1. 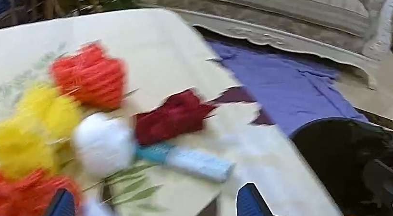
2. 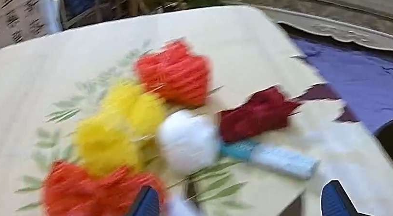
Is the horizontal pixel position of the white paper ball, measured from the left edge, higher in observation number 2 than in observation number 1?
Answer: yes
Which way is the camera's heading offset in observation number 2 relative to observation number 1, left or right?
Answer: left
